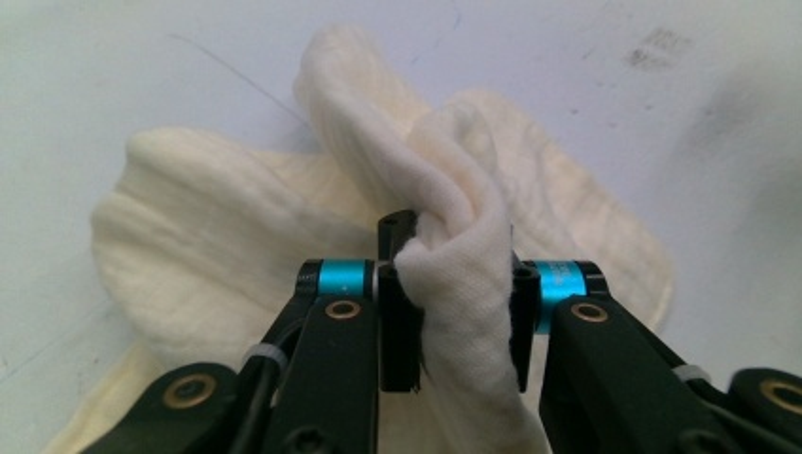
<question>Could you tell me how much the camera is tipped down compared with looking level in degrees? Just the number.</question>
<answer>60</answer>
